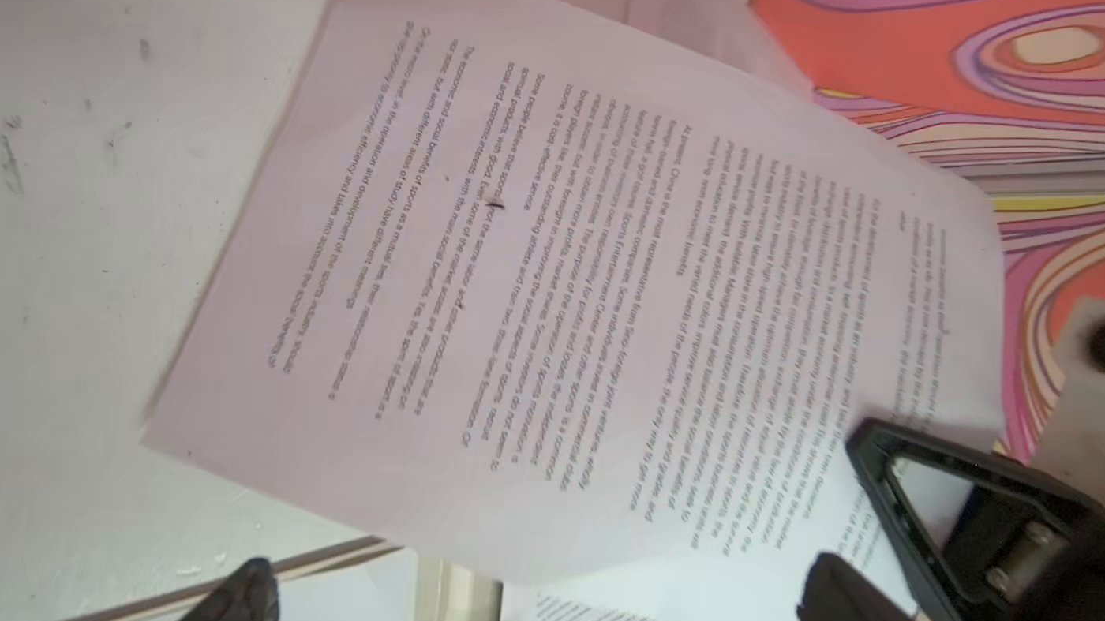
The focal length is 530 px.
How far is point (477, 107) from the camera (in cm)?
23.0
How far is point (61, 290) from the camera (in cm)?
17.2
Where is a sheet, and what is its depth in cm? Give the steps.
Location: (574, 293)
Edges: (256, 183), (855, 421)
Apparent size = √((855 - 256)² + (421 - 183)²) = 645 px
Physical size ≈ 25.0 cm
Depth = focal length × physical size / apparent size = 530 × 25.0 / 645 = 20.5 cm
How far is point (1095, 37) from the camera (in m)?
0.415
